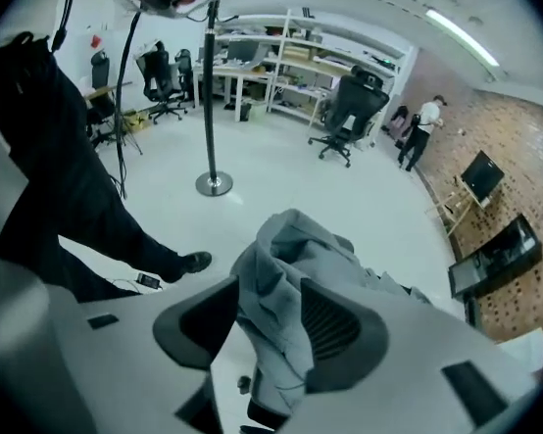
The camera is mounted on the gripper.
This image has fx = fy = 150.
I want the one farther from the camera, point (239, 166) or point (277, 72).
It would be point (277, 72).
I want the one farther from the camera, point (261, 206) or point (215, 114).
It would be point (215, 114).
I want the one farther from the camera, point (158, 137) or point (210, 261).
It would be point (158, 137).
